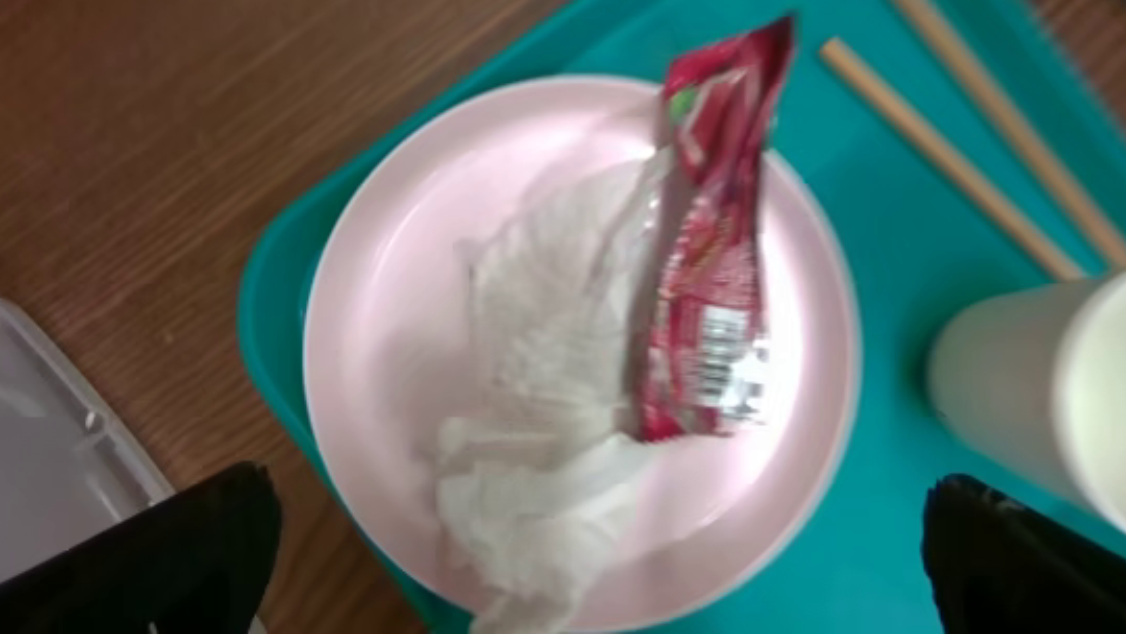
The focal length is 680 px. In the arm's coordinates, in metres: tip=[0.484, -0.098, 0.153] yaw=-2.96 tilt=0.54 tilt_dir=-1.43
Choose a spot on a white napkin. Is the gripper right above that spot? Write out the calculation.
White napkin: at (522, 520)
Going straight down, the gripper lands at: (589, 387)
Offset right in the picture ≈ -0.021 m
Offset up in the picture ≈ -0.042 m
Picture right, in the arm's axes = (cos(yaw), sin(yaw)) = (cos(-2.96), sin(-2.96)) = (-0.984, -0.181)
Picture up, in the arm's axes = (-sin(yaw), cos(yaw)) = (0.181, -0.984)
Move = offset right × picture right + offset up × picture up = -0.021 × (-0.984, -0.181) + (-0.042) × (0.181, -0.984) = (0.013, 0.045) m
Target = tip + move = (0.484, -0.098) + (0.013, 0.045) = (0.497, -0.053) m
Length of the move = √(0.013² + 0.045²) = 0.047 m
Lined up (within 0.02 m)? 0.047 ≥ 0.02, so no
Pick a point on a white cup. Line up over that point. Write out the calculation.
White cup: at (1110, 411)
Going straight down, the gripper lands at: (589, 387)
Offset right in the picture ≈ 0.138 m
Offset up in the picture ≈ 0.002 m
Picture right, in the arm's axes = (cos(yaw), sin(yaw)) = (cos(-2.96), sin(-2.96)) = (-0.984, -0.181)
Picture up, in the arm's axes = (-sin(yaw), cos(yaw)) = (0.181, -0.984)
Move = offset right × picture right + offset up × picture up = 0.138 × (-0.984, -0.181) + 0.002 × (0.181, -0.984) = (-0.135, -0.027) m
Target = tip + move = (0.484, -0.098) + (-0.135, -0.027) = (0.349, -0.125) m
Length of the move = √((-0.135)² + (-0.027)²) = 0.138 m
Lined up before the move (within 0.02 m)? 0.138 ≥ 0.02, so no
